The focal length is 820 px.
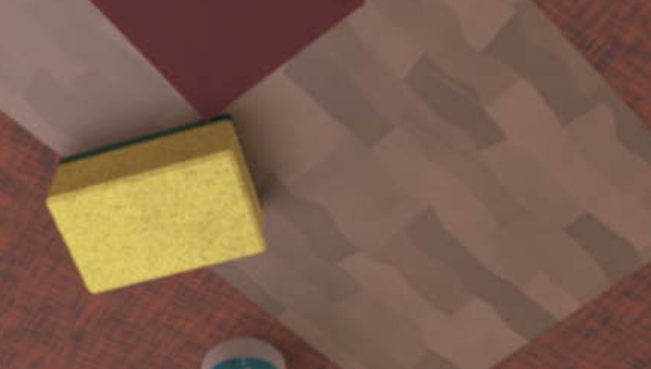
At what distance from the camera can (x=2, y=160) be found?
0.39 meters

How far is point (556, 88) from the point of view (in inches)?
15.98

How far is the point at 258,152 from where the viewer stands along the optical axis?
0.41 meters

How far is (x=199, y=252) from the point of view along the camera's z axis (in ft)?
1.27

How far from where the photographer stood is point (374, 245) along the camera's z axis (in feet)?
1.46

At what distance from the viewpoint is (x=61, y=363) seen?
0.47 metres
